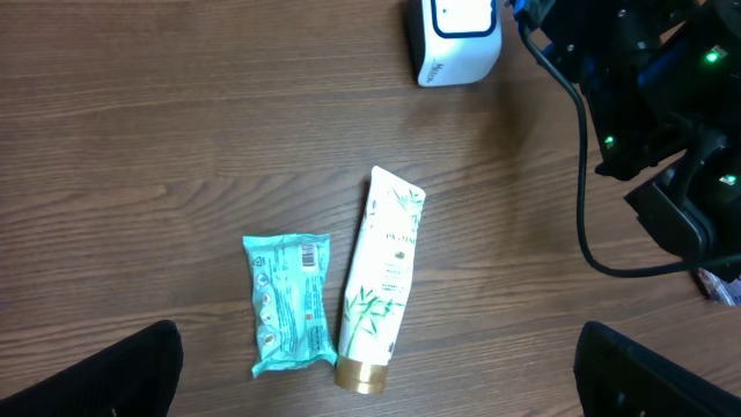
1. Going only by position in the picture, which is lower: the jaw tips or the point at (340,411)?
the point at (340,411)
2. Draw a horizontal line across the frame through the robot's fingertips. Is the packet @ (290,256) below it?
no
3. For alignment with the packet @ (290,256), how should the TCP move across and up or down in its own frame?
3.2 in to the left, 5.2 in down
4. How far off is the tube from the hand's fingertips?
about 10.6 in
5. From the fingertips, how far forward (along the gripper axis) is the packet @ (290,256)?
about 9.4 in
